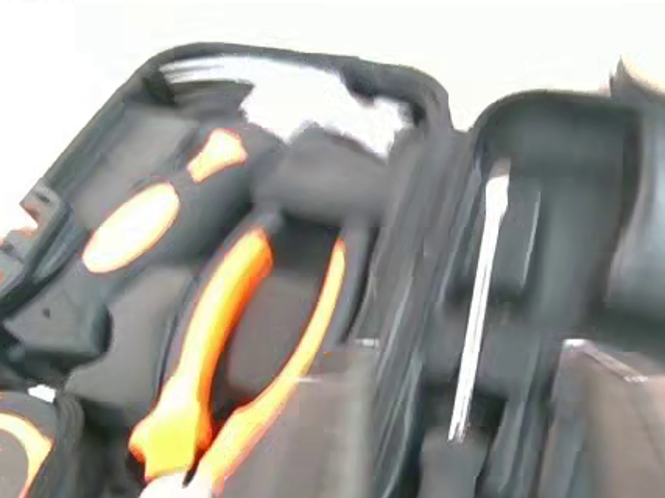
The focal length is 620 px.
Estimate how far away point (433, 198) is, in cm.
21.1
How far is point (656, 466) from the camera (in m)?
0.069
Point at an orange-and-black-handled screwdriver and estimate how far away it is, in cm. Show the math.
Pixel: (176, 218)
Endpoints: (30, 353), (267, 133)
Apparent span = sqrt((267 - 30)**2 + (353 - 133)**2) = 323 px
Actual span ~ 11.2 cm
Distance from the camera = focal length * actual span / apparent span = 620 * 11.2 / 323 = 21.5 cm
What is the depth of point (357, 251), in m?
0.204
